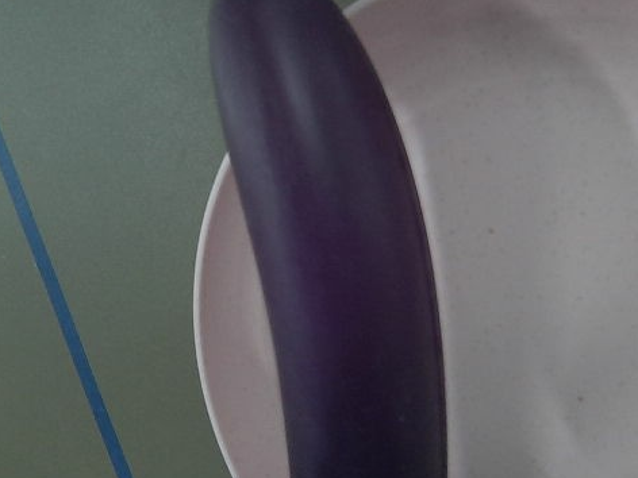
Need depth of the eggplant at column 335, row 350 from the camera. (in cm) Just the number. 11.9
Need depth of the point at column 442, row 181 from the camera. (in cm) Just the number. 18.1
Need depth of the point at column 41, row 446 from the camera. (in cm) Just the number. 31.2
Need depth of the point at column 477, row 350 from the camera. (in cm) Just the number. 18.2
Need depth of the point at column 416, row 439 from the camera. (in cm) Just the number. 12.5
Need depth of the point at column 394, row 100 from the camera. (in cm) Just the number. 18.2
